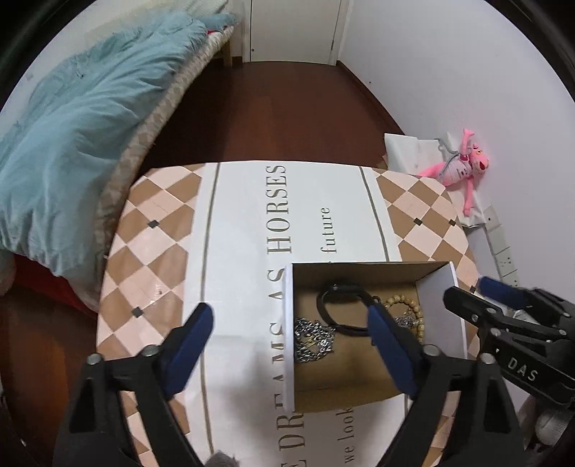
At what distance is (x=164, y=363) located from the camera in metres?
0.063

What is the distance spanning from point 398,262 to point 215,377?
0.213 m

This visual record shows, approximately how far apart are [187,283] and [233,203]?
120mm

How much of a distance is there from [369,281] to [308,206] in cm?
12.6

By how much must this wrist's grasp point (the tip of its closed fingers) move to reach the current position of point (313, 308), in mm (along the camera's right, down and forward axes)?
(26, 33, 98)

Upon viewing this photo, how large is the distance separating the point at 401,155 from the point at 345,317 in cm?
77.4

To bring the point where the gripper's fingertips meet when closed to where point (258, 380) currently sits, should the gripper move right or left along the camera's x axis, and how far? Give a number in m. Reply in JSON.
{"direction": "left", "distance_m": 0.031}

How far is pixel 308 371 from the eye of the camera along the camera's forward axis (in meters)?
0.198

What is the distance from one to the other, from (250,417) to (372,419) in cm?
13.4

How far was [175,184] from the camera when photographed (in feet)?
0.946

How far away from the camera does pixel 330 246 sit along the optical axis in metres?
0.265

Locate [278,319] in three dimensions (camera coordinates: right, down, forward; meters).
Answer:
(-0.011, 0.079, 0.222)

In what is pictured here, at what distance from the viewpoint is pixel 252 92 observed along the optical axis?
1.243m

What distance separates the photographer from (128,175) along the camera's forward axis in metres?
0.339

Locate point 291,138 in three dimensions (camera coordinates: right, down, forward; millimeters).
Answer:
(14, -532, 1025)

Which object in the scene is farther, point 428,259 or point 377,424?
point 428,259

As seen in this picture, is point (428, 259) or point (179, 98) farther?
point (179, 98)

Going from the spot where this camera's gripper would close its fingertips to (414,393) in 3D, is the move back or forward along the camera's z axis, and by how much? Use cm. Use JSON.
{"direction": "back", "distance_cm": 7.6}

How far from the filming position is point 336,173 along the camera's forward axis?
0.322 meters

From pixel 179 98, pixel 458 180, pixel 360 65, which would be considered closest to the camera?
pixel 179 98

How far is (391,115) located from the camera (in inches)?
43.88

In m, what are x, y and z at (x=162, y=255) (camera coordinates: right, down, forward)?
(-0.155, 0.014, 0.240)

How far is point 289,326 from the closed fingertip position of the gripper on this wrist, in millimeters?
35

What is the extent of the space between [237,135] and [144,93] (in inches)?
28.78

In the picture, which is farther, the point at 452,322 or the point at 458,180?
the point at 458,180

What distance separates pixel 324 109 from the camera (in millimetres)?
1204

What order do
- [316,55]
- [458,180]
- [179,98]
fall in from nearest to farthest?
[179,98] < [458,180] < [316,55]
